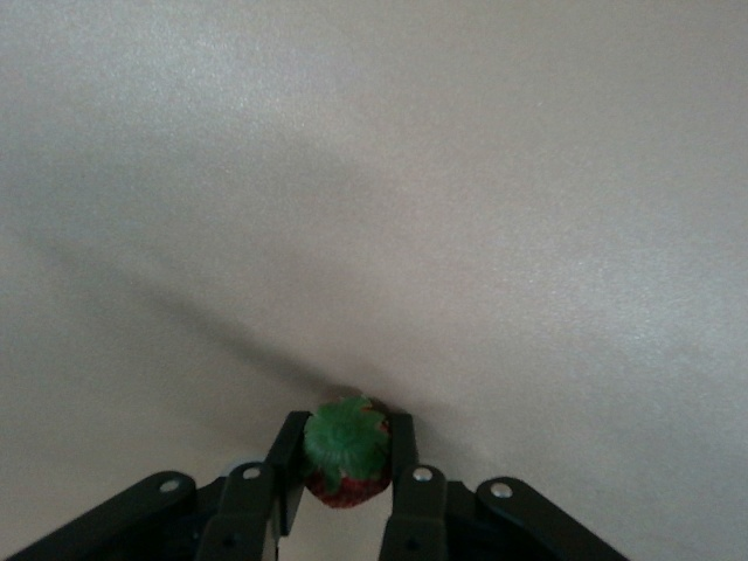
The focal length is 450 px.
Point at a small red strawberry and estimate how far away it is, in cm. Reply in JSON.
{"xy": [346, 435], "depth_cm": 13.5}
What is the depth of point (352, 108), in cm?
14.3
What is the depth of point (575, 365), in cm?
14.9
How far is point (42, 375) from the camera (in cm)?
15.6
